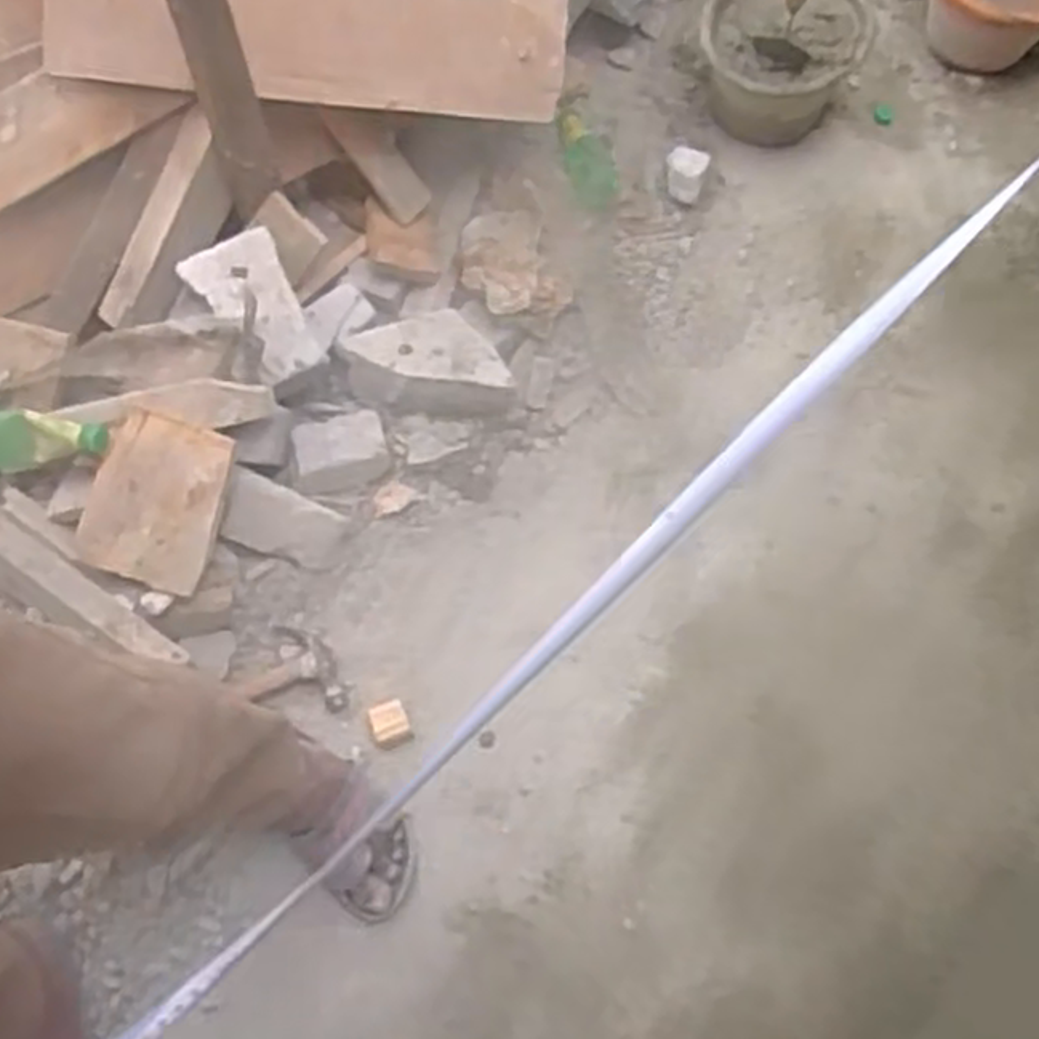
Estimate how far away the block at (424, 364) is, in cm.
150.1
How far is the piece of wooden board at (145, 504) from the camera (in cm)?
133.0
